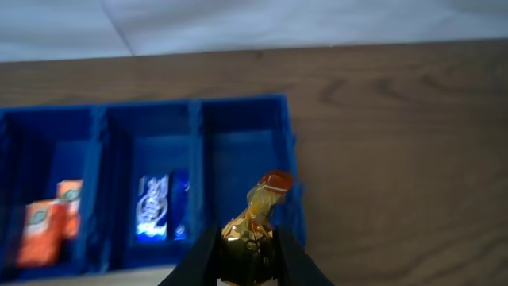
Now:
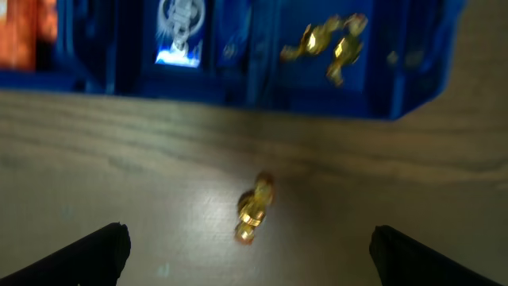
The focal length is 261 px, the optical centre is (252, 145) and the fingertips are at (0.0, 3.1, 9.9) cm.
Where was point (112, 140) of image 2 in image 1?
out of view
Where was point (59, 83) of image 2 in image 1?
[71, 269]
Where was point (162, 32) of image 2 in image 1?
[139, 221]
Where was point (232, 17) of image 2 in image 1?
[181, 208]
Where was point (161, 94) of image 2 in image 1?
[140, 263]
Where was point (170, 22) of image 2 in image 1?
[145, 214]
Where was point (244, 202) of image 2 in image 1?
out of view
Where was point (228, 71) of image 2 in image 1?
[183, 240]
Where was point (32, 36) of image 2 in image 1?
[58, 238]
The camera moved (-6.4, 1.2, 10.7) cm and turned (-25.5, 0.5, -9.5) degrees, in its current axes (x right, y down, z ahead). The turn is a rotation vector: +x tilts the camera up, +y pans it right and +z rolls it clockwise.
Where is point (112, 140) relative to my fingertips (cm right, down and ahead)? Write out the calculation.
Match in image 1: out of view, so can't triangulate
Estimated depth ≈ 20.7 cm
Right of the camera = (x − centre x) × depth ÷ focal length = (112 − 252) × 20.7 ÷ 261 = -11.1 cm
Down from the camera = (y − centre y) × depth ÷ focal length = (140 − 145) × 20.7 ÷ 261 = -0.4 cm
Offset = (right, down, depth) − fingertips = (-11.1, -0.4, 20.7) − (0.0, 3.1, 9.9) = (-11.1, -3.5, 10.8) cm
Between the fingers? no
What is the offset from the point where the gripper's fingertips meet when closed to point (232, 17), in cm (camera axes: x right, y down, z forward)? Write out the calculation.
Match in image 1: (181, 208)
Lens distortion: small
With the camera's turn undone = (181, 208) rotated by (25.5, -0.5, 9.5) degrees = (179, 77)
Parallax in y = 77 − 17 = 60 px
Pixels from centre = 77 − 145 = -68 px
Depth = (focal length × move down − pixels from centre × move ahead) ÷ parallax = (261 × 1.2 − (-68) × 10.7) ÷ 60 = (313.2 − (-727.6)) ÷ 60 = 1040.8 ÷ 60 = 17.3 cm
Right of the camera = (x − centre x) × depth ÷ focal length = (232 − 252) × 17.3 ÷ 261 = -1.3 cm
Down from the camera = (y − centre y) × depth ÷ focal length = (17 − 145) × 17.3 ÷ 261 = -8.5 cm
Offset = (right, down, depth) − fingertips = (-1.3, -8.5, 17.3) − (0.0, 3.1, 9.9) = (-1.3, -11.6, 7.4) cm
Between the fingers? no
